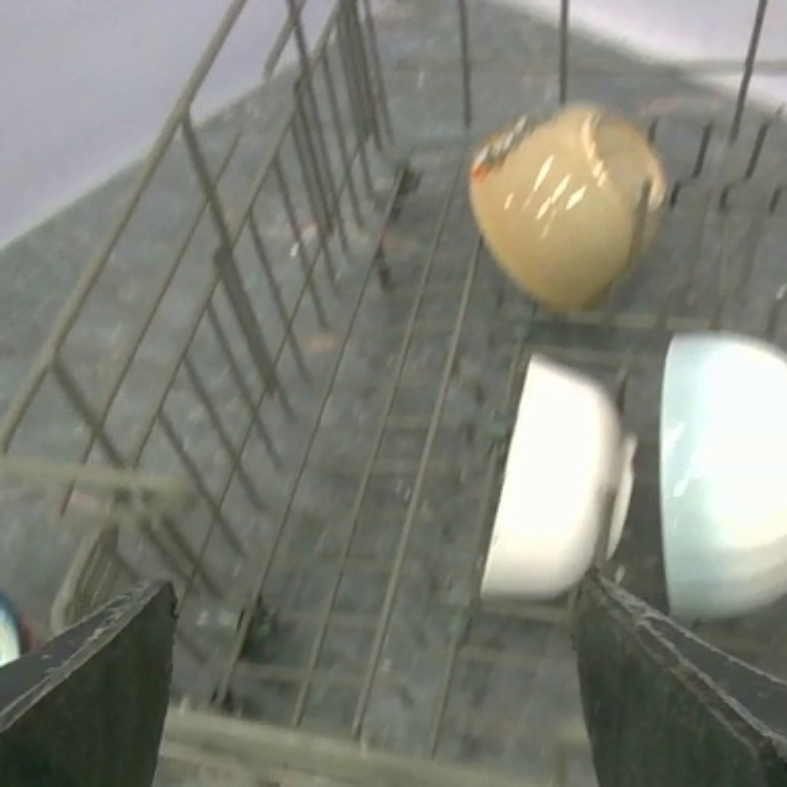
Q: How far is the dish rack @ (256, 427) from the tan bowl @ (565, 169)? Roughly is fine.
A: The estimated distance from the tan bowl @ (565, 169) to the dish rack @ (256, 427) is 23 cm.
